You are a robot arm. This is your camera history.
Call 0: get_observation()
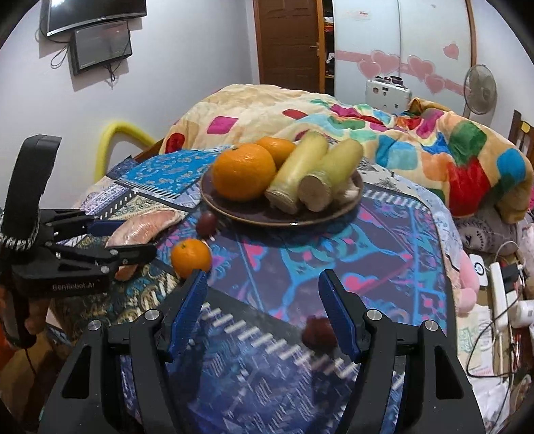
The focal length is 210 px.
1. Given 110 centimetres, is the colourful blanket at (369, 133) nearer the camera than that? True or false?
True
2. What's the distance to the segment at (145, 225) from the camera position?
18.9 centimetres
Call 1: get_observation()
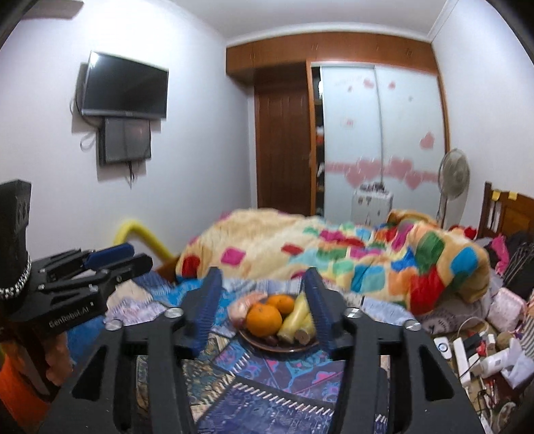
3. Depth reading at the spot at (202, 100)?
184.1 centimetres
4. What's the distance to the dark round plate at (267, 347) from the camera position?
31.9 centimetres
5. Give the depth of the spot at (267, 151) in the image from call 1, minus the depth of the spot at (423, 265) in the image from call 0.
272.8 centimetres
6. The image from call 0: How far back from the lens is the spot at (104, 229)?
17.3 centimetres
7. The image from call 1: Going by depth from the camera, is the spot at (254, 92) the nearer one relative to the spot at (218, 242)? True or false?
False
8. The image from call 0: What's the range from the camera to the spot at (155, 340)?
5.9 centimetres
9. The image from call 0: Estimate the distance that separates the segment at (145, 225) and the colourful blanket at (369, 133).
55.4 centimetres
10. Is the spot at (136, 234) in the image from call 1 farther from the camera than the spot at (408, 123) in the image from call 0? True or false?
True
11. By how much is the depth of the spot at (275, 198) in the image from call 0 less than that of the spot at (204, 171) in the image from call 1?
183.8 centimetres
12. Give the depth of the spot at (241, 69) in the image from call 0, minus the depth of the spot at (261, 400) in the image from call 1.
185.6 centimetres
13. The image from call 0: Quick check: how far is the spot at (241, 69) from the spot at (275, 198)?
260.2 centimetres
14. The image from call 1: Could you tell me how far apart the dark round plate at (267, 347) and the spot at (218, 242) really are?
63.0 centimetres
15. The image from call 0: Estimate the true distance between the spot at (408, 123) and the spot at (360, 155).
86.3 centimetres
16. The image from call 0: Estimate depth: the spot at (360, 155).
21.1 centimetres
